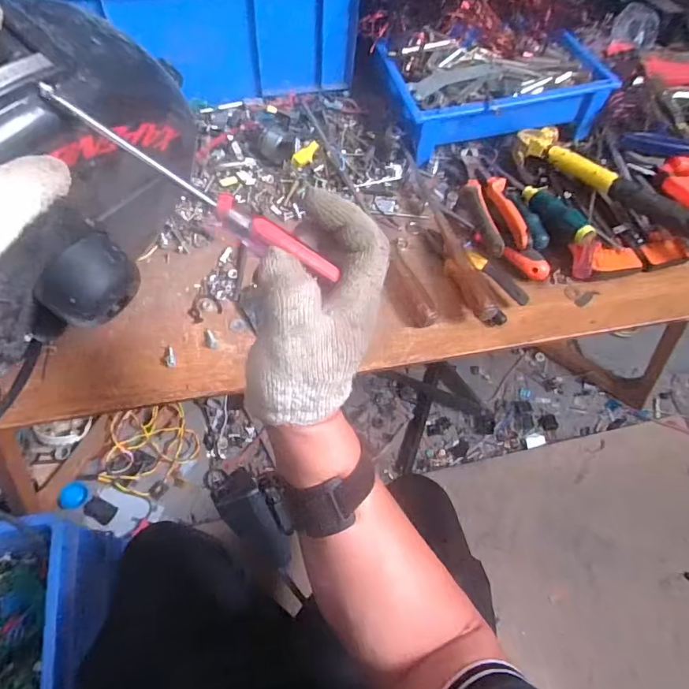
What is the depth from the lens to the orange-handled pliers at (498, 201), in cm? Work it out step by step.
Opposite edges: (461, 151), (529, 246)
True size parallel to the image plane ≈ 15.1 cm
Size in pixels = √((529 - 461)² + (246 - 151)²) = 117 px
Focal length ≈ 480 px
Depth = focal length · true size / size in pixels = 480 · 15.1 / 117 = 61.9 cm
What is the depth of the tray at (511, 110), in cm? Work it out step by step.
Opposite edges: (387, 97), (619, 83)
True size parallel to the image plane ≈ 34.0 cm
Size in pixels = √((619 - 387)² + (97 - 83)²) = 232 px
Depth = focal length · true size / size in pixels = 480 · 34.0 / 232 = 70.3 cm
